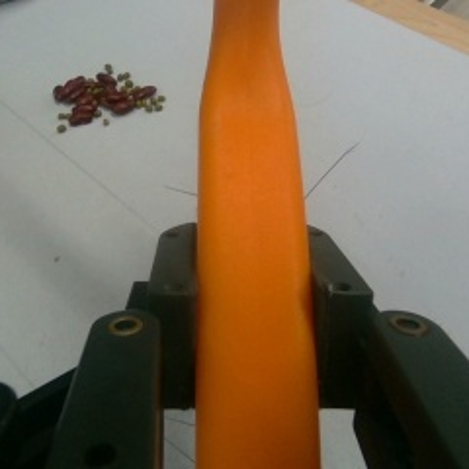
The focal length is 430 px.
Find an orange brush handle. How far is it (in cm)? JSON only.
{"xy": [256, 399], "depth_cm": 7.4}
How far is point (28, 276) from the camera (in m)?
0.207
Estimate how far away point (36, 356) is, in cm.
18.5
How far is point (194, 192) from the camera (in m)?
0.243
